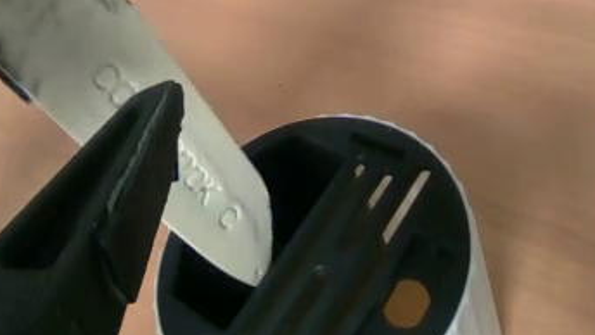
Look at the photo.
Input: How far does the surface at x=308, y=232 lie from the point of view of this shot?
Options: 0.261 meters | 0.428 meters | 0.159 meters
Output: 0.261 meters
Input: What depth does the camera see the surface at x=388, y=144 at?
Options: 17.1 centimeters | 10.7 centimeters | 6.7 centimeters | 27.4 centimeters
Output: 27.4 centimeters
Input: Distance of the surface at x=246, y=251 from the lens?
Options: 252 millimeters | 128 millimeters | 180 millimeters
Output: 252 millimeters
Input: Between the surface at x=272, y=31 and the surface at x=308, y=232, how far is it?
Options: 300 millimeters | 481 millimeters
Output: 481 millimeters
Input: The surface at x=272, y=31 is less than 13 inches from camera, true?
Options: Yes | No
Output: No
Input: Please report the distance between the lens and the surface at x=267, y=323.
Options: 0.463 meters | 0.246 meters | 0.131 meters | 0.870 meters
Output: 0.246 meters
